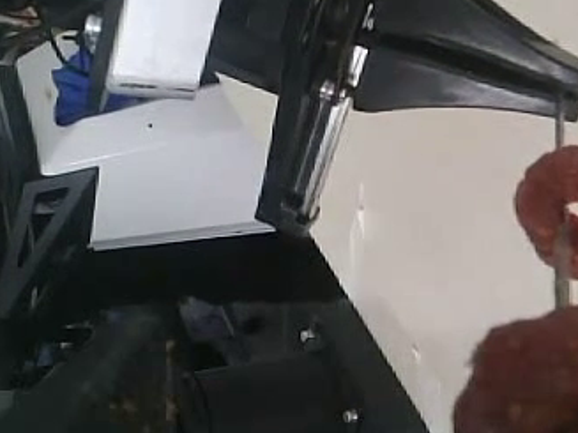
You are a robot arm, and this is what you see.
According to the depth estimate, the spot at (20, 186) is 1.313 metres from the camera.
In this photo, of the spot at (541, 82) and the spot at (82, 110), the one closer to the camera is the spot at (541, 82).
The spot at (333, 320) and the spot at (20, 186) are 0.863 metres apart.
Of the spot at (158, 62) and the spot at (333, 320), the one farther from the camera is the spot at (333, 320).
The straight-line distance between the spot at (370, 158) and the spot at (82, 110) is 0.844 metres.
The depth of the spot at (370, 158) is 0.543 metres.
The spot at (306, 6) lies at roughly 0.251 metres from the camera.
